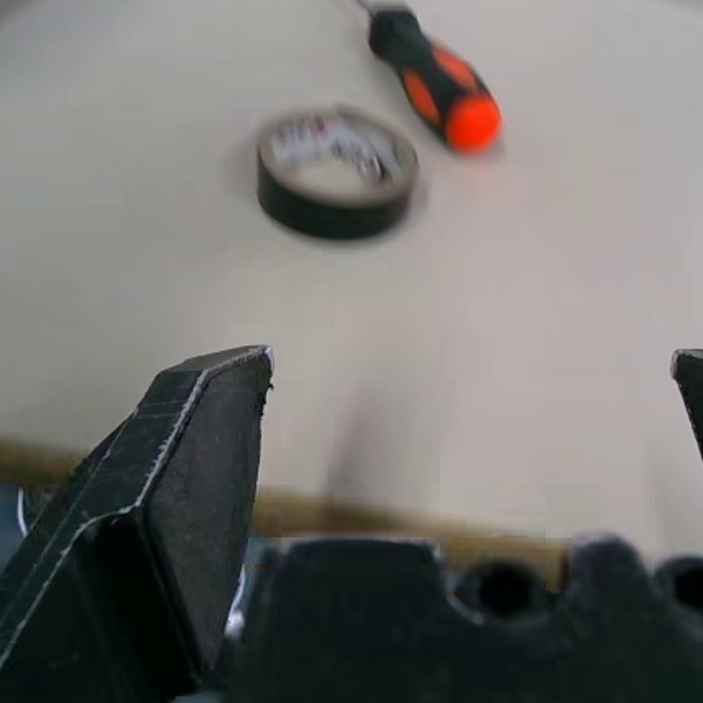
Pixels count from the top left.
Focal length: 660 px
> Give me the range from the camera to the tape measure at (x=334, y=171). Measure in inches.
Roughly 8.1 in.
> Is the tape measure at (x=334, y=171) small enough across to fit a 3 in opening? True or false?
True.
